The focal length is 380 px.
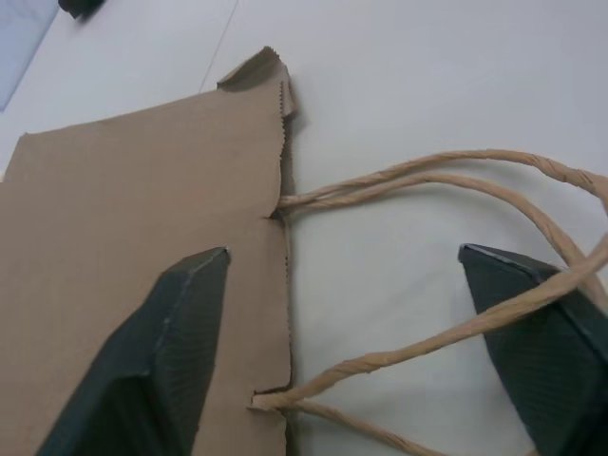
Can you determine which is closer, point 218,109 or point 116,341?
point 116,341

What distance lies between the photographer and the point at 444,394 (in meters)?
0.094

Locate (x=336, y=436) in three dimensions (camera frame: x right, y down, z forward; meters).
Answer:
(0.010, 0.056, 0.101)

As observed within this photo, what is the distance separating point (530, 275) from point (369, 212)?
0.065 m

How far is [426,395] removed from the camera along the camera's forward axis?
0.314ft

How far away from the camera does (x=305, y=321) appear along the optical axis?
0.403ft

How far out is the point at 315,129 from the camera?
162mm

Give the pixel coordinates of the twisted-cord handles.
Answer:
(521, 306)

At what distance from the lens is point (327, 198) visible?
14.0 centimetres

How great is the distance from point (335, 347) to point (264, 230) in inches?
2.03

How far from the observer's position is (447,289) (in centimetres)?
10.6

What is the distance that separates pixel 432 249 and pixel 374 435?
55 millimetres

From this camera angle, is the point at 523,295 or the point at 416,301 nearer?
the point at 523,295

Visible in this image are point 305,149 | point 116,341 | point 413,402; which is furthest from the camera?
point 305,149

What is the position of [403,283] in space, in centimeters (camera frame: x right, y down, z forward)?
(3.1, 1.6, 11.4)

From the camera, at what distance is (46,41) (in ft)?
1.480

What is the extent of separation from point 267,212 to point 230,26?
164mm

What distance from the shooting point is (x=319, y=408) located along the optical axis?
0.341ft
